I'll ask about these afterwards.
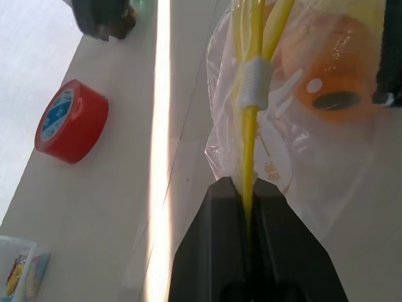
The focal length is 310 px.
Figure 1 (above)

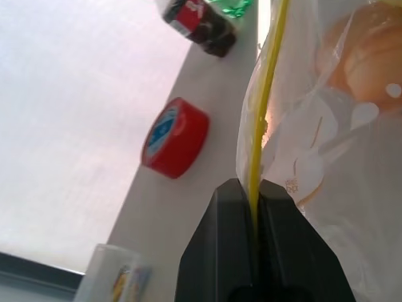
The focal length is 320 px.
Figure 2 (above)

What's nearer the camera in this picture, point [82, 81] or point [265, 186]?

point [265, 186]

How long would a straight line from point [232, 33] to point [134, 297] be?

approximately 0.430 m

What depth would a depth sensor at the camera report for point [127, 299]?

approximately 0.402 m

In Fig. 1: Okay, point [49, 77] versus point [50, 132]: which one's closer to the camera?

point [50, 132]

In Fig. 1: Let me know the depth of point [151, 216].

approximately 0.309 m

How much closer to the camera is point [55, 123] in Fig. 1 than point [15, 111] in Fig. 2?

0.224 m

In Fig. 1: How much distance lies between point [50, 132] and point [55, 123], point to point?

approximately 0.016 m

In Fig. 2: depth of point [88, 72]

approximately 0.741 m

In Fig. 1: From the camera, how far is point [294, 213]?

approximately 0.070 m

